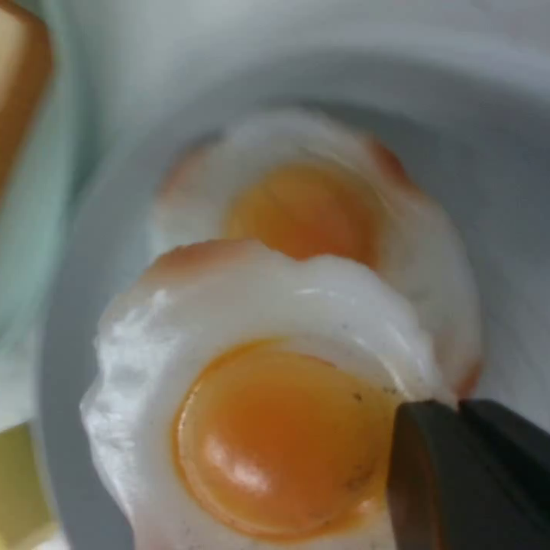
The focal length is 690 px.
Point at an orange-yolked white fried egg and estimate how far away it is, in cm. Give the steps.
Position in the image: (295, 184)
Edge pixels: (184, 159), (476, 292)
Apparent span = √((476 - 184)² + (292 - 159)²) = 321 px
Physical span ≈ 7.9 cm
Depth = focal length · physical span / apparent span = 690 · 7.9 / 321 = 17.0 cm
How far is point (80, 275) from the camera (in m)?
0.20
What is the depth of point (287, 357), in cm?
12.0
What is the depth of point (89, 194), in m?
0.19
